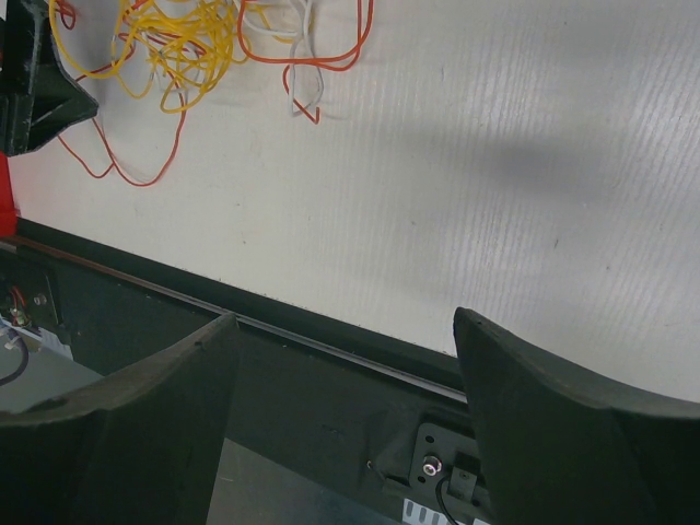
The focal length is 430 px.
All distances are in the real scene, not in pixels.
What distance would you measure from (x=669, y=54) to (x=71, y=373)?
0.61 m

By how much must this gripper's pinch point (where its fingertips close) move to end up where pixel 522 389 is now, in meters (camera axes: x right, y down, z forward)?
(0.039, 0.009, -0.057)

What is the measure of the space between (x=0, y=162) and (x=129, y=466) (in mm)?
485

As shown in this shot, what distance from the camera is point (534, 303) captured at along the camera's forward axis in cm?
24.2

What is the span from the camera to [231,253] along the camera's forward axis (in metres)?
0.33

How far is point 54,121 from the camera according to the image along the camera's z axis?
29.1 centimetres

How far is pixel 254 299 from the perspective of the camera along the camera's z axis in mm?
340

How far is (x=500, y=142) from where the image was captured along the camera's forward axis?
22.2 cm

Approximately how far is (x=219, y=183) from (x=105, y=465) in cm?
27.0

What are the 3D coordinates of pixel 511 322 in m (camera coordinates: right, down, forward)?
(0.095, 0.032, 0.252)

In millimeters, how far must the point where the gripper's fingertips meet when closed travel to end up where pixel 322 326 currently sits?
173

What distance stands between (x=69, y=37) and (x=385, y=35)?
26.4cm

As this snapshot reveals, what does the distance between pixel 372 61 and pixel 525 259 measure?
0.14 metres

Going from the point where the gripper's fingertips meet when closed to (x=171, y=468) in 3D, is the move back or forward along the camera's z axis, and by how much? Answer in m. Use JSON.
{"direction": "back", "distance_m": 0.059}

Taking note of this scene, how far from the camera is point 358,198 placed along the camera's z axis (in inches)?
10.57

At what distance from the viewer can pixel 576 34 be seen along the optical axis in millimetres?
192

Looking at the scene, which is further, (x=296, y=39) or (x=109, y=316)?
(x=109, y=316)

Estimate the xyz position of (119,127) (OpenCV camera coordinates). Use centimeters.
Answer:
(-18.5, -11.3, 33.9)

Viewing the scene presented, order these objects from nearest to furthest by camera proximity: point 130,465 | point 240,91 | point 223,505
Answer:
1. point 130,465
2. point 240,91
3. point 223,505

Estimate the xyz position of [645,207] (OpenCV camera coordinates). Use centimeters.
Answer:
(14.2, -2.9, 20.3)

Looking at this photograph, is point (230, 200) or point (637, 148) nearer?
point (637, 148)

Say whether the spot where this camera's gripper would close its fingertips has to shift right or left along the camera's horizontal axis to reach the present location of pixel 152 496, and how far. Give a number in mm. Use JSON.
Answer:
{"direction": "left", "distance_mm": 37}

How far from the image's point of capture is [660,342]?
220 millimetres

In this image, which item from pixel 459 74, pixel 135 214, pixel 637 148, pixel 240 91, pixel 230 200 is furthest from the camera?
pixel 135 214

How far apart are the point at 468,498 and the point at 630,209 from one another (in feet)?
0.73

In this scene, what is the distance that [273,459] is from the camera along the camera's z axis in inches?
15.33
